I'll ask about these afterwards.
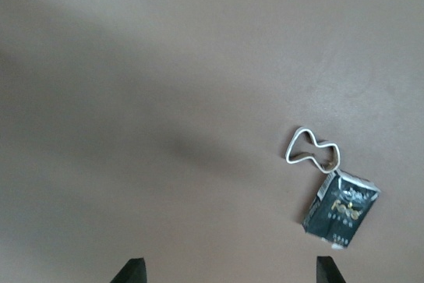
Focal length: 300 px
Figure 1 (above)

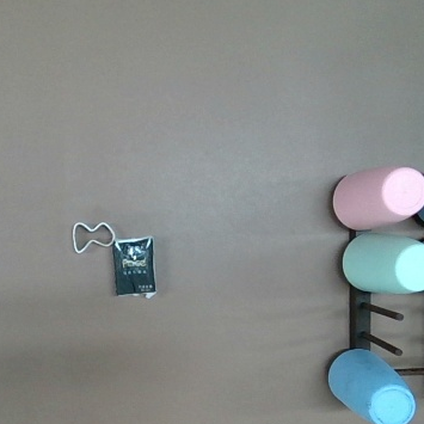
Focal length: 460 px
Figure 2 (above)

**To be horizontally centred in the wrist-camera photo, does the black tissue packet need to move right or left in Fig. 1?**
Left.

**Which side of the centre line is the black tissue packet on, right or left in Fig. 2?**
Left.

